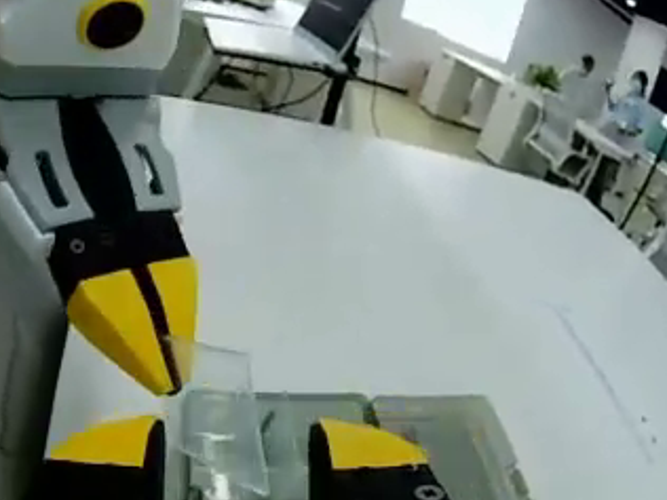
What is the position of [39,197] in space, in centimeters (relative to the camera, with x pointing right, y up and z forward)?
(-10.0, 1.8, 12.9)

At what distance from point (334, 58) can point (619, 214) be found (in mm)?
3892

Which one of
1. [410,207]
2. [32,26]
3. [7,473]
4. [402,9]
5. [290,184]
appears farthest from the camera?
[402,9]

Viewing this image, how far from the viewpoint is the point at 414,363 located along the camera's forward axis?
1.268 feet

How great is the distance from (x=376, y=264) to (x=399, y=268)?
0.031 m

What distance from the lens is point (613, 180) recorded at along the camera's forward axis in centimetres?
355.7

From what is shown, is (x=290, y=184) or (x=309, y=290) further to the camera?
(x=290, y=184)

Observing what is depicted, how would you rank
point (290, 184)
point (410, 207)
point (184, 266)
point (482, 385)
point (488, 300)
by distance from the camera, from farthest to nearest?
point (410, 207) > point (290, 184) > point (488, 300) > point (482, 385) > point (184, 266)

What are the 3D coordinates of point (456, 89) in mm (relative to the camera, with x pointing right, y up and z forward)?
(1384, 1669, 4466)

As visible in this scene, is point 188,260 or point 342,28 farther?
point 342,28

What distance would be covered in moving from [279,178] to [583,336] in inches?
18.46

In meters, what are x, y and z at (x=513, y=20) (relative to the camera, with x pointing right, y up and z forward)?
(2.415, 2.771, 4.773)

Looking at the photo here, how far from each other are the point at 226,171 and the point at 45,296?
1.054ft

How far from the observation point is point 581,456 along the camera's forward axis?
1.149ft

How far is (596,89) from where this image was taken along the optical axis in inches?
146.05

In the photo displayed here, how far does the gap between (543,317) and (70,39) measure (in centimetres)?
56.9

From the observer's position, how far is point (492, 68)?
197.23 inches

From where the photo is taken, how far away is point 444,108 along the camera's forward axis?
4.561 metres

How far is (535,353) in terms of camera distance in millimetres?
460

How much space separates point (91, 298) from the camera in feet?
0.423

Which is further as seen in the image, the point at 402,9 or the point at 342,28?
the point at 402,9

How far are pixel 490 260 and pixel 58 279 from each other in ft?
1.872

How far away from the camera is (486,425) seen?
312 millimetres
